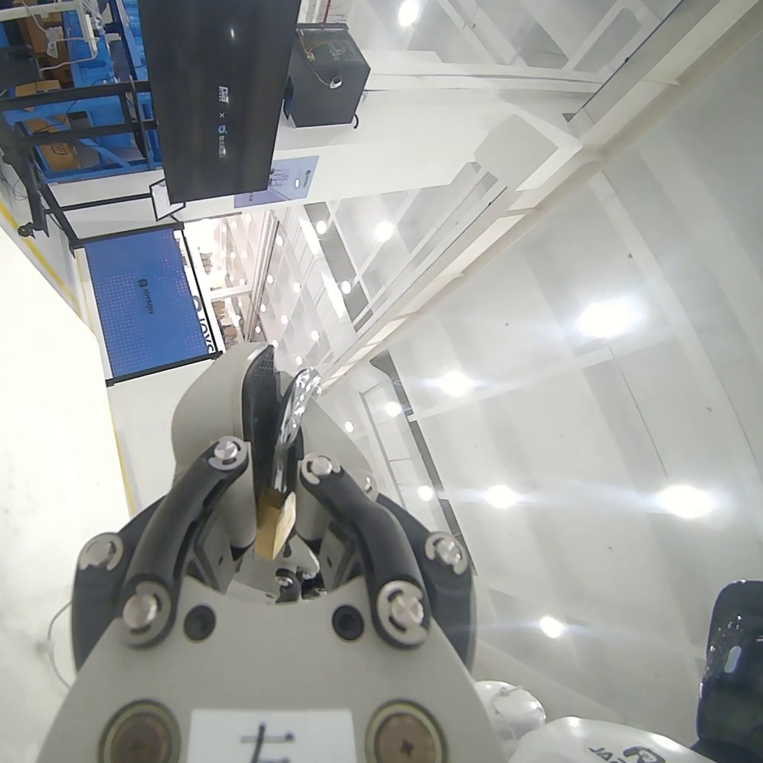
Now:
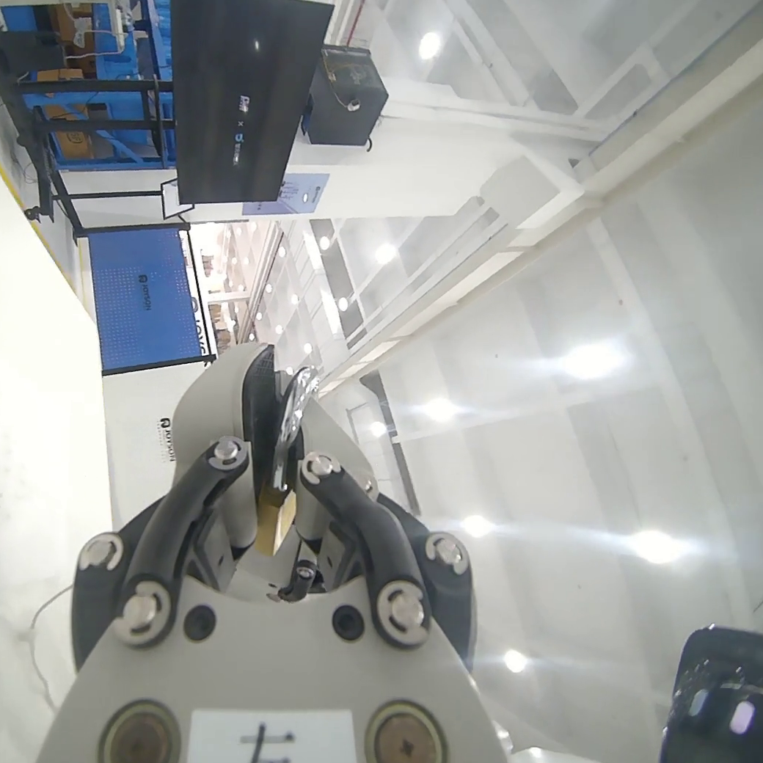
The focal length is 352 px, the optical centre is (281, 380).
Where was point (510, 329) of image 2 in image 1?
[519, 295]
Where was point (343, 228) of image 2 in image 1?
[339, 210]
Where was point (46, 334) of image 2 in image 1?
[41, 349]
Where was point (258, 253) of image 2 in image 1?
[256, 245]
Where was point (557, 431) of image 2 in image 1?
[576, 395]
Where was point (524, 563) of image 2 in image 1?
[552, 531]
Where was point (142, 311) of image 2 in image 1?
[145, 315]
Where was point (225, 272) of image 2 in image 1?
[225, 267]
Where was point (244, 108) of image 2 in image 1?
[224, 99]
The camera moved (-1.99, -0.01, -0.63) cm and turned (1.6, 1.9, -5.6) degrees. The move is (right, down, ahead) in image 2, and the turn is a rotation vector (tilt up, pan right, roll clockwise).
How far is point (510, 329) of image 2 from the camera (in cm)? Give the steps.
Same point in image 1: (519, 295)
Lens distortion: small
With the camera's turn undone = (519, 295) rotated by (-1.6, -1.9, 5.6) degrees = (508, 329)
Shift in x = 508 - 510 = -2 px, too small to triangulate
Depth ≈ 407.8 cm
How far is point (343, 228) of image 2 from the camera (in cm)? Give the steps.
Same point in image 1: (339, 210)
Lens distortion: small
With the camera's turn undone = (339, 210) rotated by (-1.6, -1.9, 5.6) degrees = (342, 229)
Shift in x = 342 - 343 = -1 px, too small to triangulate
Depth ≈ 608.1 cm
